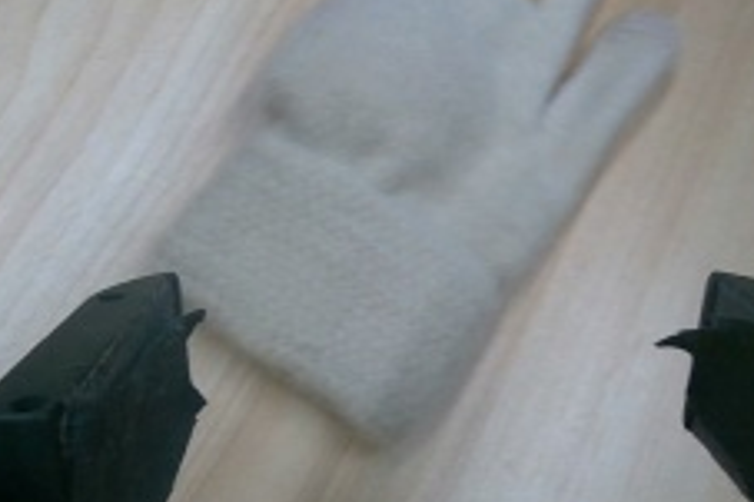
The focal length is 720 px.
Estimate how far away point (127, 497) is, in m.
0.083
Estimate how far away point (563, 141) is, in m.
0.208
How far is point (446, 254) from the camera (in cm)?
18.0
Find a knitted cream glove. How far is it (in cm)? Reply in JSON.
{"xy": [353, 244], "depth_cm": 17.4}
